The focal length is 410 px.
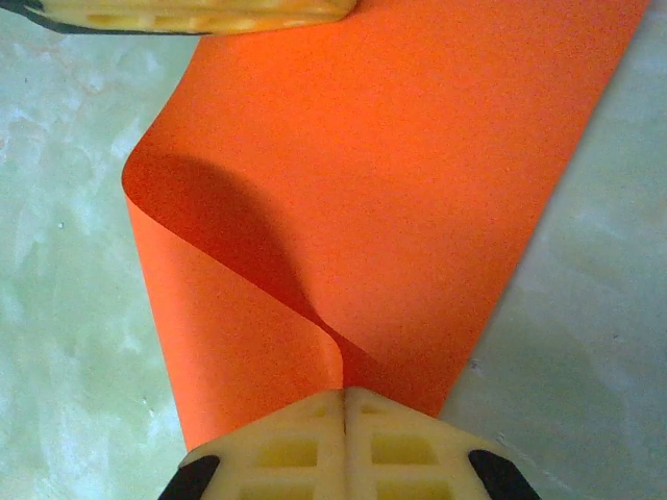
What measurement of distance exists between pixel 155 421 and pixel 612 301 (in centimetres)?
12.3

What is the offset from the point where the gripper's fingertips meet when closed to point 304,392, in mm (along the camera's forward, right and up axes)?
(6, -9, 2)

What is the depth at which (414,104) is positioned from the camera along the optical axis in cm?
8.9

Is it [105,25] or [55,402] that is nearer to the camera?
[105,25]

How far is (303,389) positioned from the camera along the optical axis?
0.099 m

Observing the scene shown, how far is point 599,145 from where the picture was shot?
0.077 m

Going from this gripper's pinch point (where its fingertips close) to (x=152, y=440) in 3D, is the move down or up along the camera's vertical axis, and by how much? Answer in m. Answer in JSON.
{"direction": "down", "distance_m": 0.021}

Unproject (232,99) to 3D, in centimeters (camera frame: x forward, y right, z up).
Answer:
(10.6, -2.7, 3.9)

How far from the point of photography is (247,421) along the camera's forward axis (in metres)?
0.103

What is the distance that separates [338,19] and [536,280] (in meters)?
0.072

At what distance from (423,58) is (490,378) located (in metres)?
0.070

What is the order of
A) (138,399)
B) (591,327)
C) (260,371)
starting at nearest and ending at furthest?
(591,327)
(260,371)
(138,399)

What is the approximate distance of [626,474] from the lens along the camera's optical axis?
0.076 meters

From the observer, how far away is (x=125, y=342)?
4.92 inches

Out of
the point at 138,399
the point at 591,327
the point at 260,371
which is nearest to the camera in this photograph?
the point at 591,327

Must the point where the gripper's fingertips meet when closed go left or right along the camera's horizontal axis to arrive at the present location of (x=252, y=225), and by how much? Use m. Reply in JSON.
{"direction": "left", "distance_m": 0.023}

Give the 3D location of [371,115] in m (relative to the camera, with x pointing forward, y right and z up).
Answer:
(0.093, 0.008, 0.031)

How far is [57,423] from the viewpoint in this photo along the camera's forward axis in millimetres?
137

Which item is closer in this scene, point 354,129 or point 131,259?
point 354,129

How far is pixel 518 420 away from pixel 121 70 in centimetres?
14.5

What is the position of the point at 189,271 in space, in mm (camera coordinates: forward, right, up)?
(108, -39, -6)

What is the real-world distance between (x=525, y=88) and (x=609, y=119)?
1.7 cm

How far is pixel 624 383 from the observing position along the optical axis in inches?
3.01

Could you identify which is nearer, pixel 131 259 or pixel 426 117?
pixel 426 117

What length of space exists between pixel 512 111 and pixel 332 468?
7.4 cm

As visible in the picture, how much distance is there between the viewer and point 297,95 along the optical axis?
99 mm

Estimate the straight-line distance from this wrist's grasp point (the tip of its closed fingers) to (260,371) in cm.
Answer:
2.4
